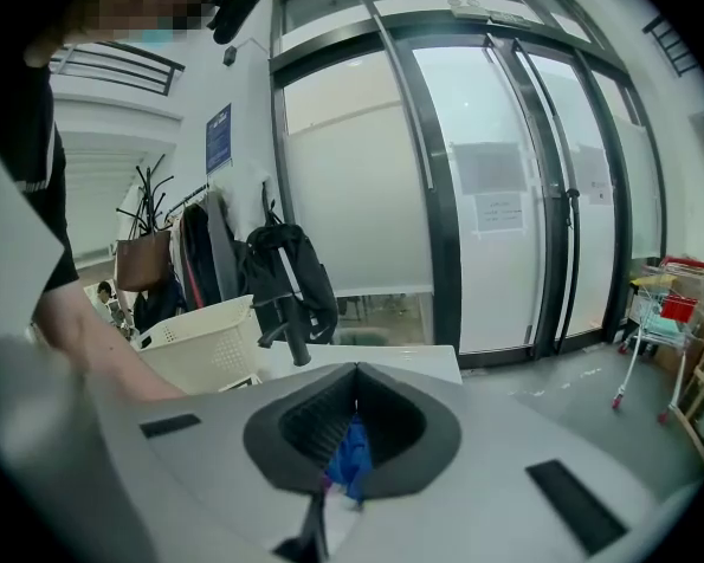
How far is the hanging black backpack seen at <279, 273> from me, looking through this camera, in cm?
69.5 centimeters
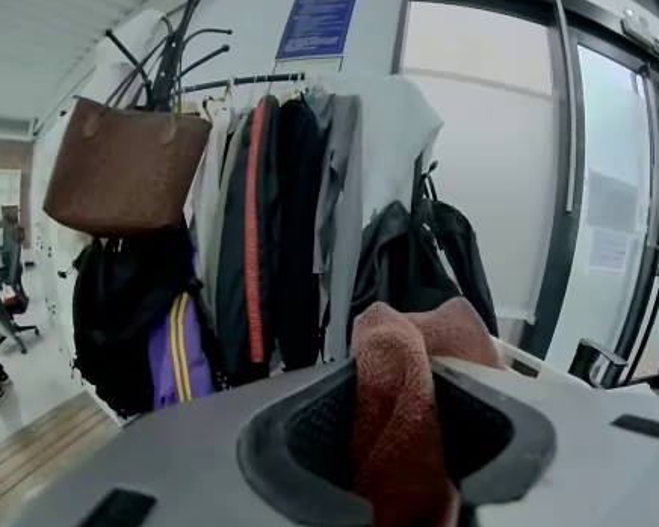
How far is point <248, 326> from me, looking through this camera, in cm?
53.2 centimeters
